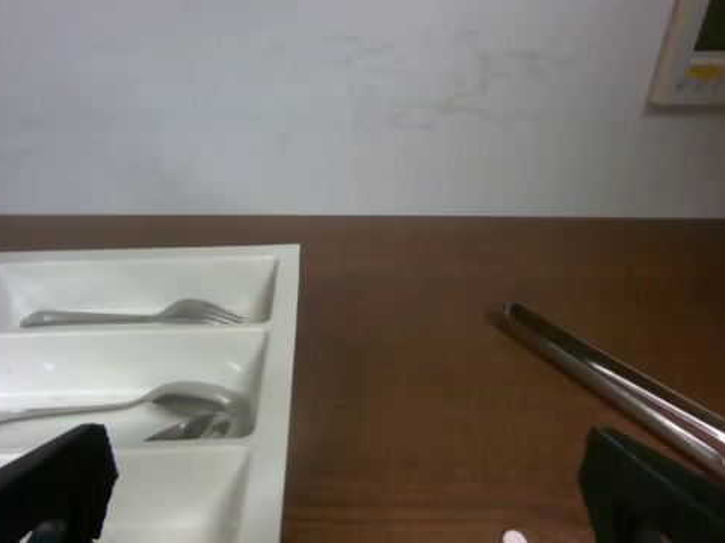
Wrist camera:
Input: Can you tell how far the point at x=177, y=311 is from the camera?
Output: 420 millimeters, roughly.
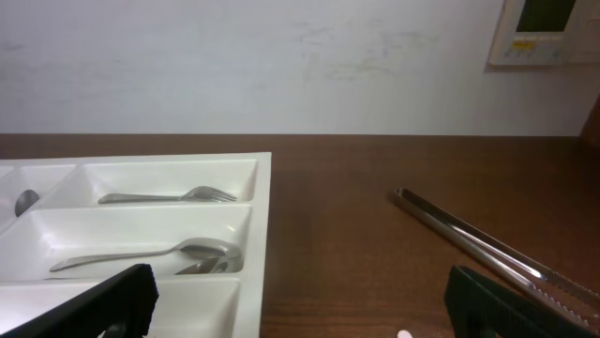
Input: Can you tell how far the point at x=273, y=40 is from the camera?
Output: 546 millimeters, roughly.
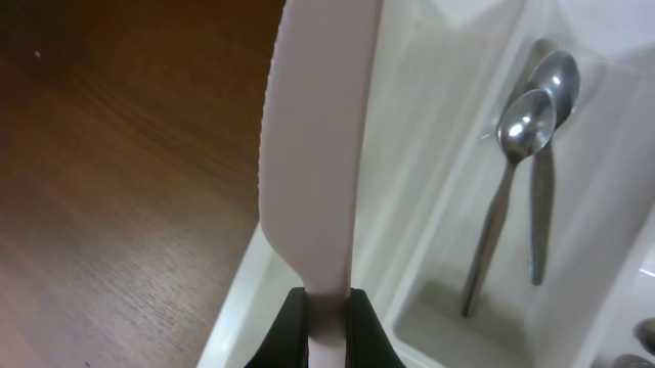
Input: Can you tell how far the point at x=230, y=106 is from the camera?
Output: 285 millimeters, roughly.
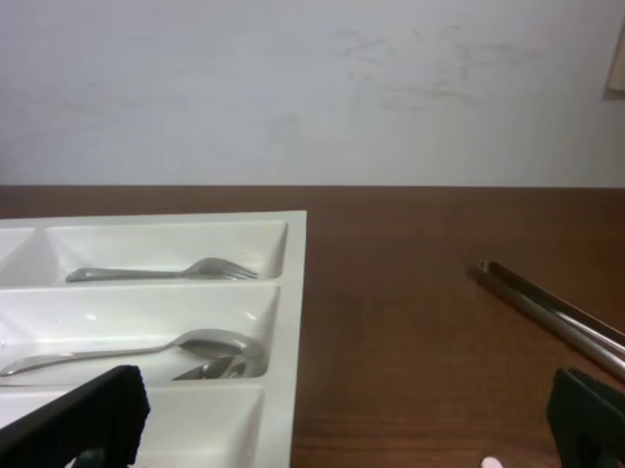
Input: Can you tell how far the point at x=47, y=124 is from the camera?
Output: 623 millimeters, roughly.
